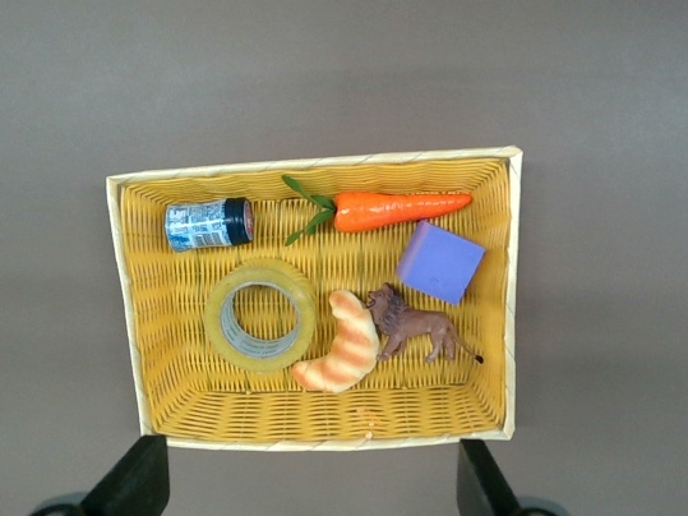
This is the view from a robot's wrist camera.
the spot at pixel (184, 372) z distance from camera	556 mm.
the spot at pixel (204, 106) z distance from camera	516 mm.
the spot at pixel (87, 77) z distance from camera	515 mm.
